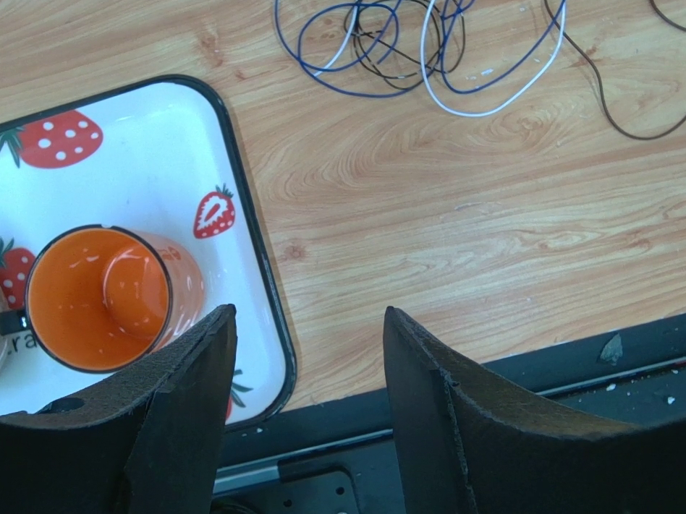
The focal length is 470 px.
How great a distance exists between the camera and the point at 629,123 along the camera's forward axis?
362 millimetres

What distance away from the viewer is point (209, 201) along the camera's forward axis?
13.75 inches

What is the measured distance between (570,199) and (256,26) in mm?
271

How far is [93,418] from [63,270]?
0.266m

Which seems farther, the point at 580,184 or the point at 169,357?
the point at 580,184

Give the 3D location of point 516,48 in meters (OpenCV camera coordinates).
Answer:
(0.129, -0.157, 0.360)

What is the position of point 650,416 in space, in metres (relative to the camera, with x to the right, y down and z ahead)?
(0.227, 0.118, 0.359)

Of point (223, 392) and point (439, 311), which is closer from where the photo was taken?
point (223, 392)

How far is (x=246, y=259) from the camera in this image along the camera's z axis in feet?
1.145

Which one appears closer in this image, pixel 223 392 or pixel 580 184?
pixel 223 392

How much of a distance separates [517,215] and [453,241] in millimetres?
51

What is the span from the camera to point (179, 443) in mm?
84

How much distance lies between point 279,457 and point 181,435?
0.301 meters

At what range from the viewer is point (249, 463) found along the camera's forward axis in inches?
14.18

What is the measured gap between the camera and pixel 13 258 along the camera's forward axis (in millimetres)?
346

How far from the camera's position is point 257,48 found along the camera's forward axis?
0.355m

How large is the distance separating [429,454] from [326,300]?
26.3 cm

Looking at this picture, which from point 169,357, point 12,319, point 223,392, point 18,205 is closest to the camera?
point 169,357

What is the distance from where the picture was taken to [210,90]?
1.111 feet

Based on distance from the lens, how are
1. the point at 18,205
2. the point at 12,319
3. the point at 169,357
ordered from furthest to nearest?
the point at 18,205 > the point at 12,319 > the point at 169,357

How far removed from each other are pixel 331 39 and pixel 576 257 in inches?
9.70

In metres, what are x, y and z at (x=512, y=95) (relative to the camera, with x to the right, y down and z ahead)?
(0.126, -0.121, 0.360)

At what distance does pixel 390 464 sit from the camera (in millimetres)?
355
